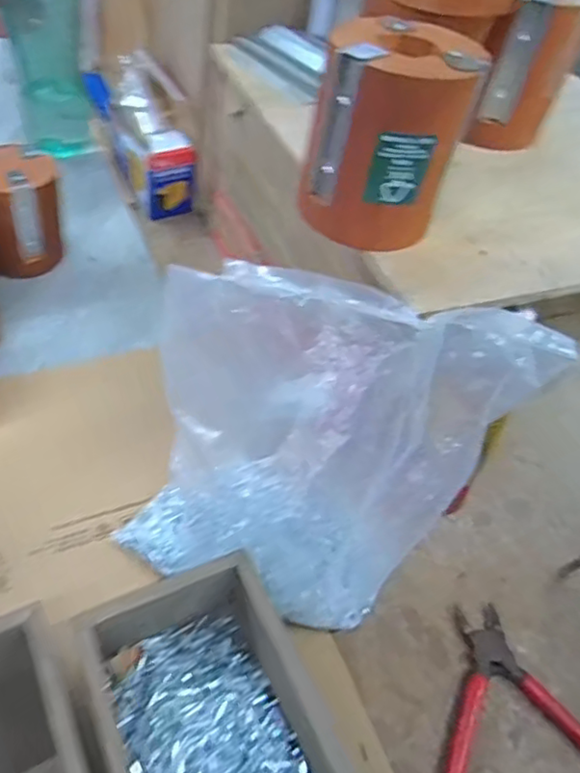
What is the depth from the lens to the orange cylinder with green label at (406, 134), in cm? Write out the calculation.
Edge pixels: (422, 21), (339, 242)
Actual size across the line of sight ≈ 12.6 cm
Size in the image = sqrt((422 - 339)^2 + (242 - 21)^2) = 236 px
Focal length ≈ 620 px
Distance from the camera = focal length * actual size / size in the image = 620 * 12.6 / 236 = 33.1 cm
